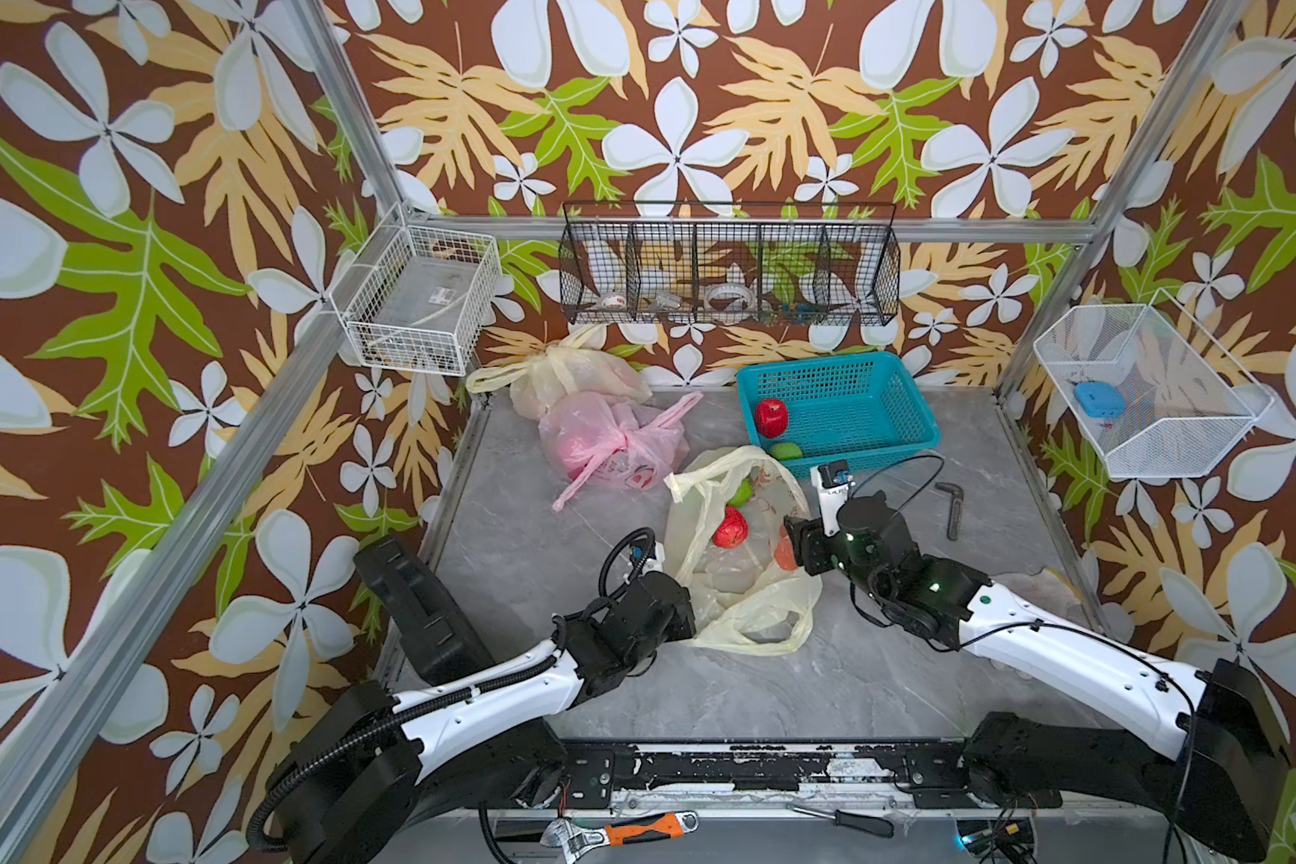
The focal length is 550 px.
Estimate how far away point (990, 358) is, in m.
1.203
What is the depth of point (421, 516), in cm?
104.0
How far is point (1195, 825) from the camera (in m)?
0.439
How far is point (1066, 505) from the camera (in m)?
1.063
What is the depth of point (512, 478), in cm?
109.1
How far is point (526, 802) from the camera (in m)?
0.675
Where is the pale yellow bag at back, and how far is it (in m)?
(574, 364), 1.070 m
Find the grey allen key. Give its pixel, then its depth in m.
(952, 527), 1.006 m
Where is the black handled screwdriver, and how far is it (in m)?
(876, 824), 0.713 m
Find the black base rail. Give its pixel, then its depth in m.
(590, 774), 0.756 m
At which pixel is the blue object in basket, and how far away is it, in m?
(1099, 399), 0.849 m
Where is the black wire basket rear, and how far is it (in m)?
(634, 261), 0.979 m
